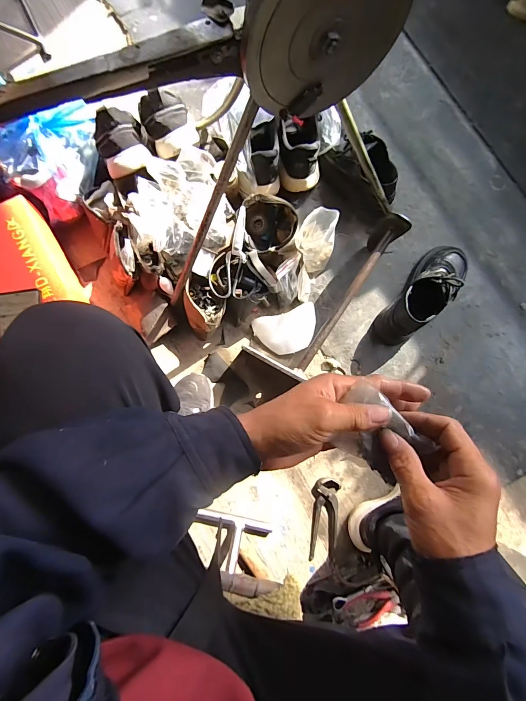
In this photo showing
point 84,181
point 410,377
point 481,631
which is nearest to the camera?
point 481,631

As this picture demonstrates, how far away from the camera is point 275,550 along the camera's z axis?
2.115 feet

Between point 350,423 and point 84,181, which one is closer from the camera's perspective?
point 350,423

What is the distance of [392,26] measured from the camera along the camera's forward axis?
33.7 centimetres

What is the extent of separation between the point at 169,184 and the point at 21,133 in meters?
0.26

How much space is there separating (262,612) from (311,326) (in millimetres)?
496

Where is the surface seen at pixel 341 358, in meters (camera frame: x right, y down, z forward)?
(0.165, 0.017, 0.713)

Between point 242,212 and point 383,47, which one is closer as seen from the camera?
point 383,47

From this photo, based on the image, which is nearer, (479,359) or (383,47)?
(383,47)

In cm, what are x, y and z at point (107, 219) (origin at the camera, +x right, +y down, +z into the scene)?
(-28.9, -24.4, 62.9)

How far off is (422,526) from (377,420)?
82 millimetres

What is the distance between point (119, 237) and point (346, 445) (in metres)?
0.53

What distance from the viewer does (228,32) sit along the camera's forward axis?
1.048 ft

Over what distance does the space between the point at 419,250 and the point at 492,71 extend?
1.465 ft

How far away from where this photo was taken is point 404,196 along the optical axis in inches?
29.67

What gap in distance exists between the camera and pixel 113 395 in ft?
0.96

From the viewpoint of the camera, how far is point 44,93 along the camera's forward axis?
1.020 ft

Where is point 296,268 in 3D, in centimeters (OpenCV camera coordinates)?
(6.8, -16.5, 67.9)

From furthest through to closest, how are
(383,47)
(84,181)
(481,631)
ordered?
(84,181)
(383,47)
(481,631)

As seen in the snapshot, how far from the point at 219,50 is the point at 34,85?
0.17 m

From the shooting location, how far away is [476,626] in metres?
0.22

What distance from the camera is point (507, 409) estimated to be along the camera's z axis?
711mm

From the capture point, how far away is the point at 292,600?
1.414ft
